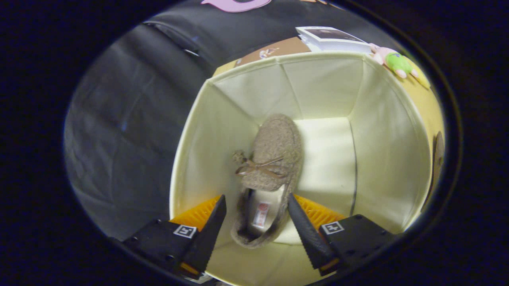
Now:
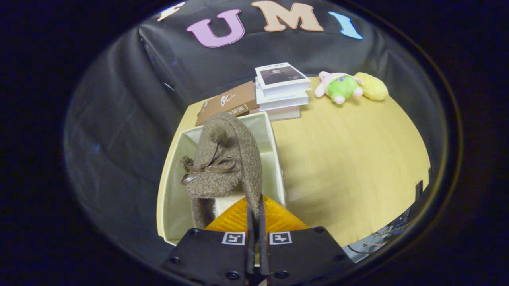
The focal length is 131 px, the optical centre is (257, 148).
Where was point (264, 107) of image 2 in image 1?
hidden
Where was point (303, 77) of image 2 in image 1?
[360, 40]
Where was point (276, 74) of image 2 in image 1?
[327, 33]
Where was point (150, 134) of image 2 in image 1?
[172, 103]
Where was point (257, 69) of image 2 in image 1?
[299, 28]
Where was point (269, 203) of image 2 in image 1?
moved
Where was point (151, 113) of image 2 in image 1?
[172, 81]
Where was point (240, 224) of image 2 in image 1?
moved
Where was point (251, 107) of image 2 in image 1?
hidden
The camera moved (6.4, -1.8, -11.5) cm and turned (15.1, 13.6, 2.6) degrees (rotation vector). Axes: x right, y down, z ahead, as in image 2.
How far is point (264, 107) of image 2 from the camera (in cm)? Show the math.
Same point in image 1: hidden, so can't triangulate
Depth by eye ≈ 41.9 cm
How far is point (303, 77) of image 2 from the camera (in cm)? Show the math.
Same point in image 1: (360, 40)
Lens distortion: too large to triangulate
Depth by eye ≈ 38.7 cm
